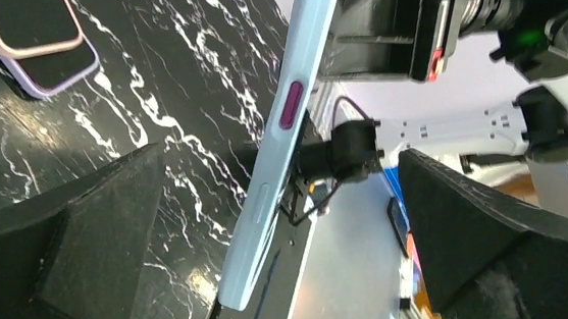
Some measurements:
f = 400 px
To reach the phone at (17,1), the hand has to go left.
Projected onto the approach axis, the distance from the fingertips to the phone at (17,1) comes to 7 inches.
